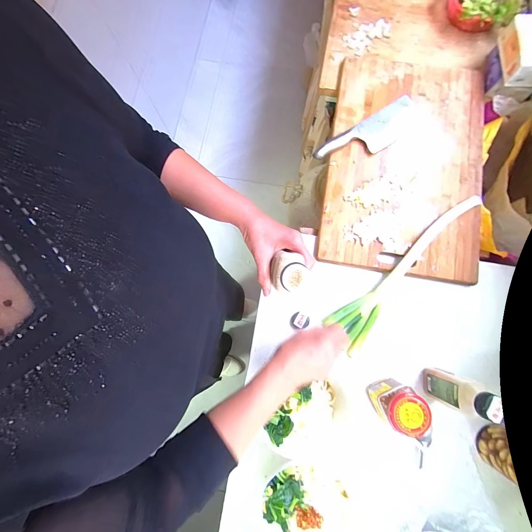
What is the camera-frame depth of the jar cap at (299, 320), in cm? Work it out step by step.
Opposite edges: (289, 321), (310, 320)
True span across the view: about 4.6 cm
Span in pixels = sqrt((310 - 289)^2 + (321 - 320)^2) = 21 px
Focal length: about 250 px
Depth = focal length * true span / span in pixels = 250 * 4.6 / 21 = 54.8 cm
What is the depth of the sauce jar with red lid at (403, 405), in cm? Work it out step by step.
Opposite edges: (370, 384), (425, 435)
True span across the view: about 14.6 cm
Span in pixels = sqrt((425 - 370)^2 + (435 - 384)^2) = 75 px
Depth = focal length * true span / span in pixels = 250 * 14.6 / 75 = 48.7 cm
